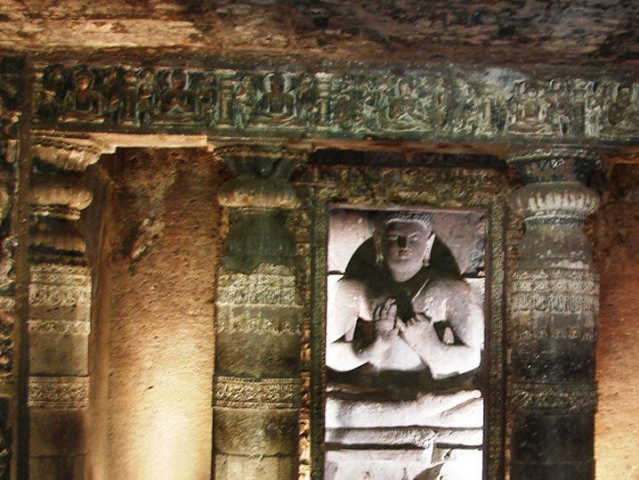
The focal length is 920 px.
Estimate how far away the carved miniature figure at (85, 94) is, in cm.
561.3
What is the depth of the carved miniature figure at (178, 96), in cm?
564.5
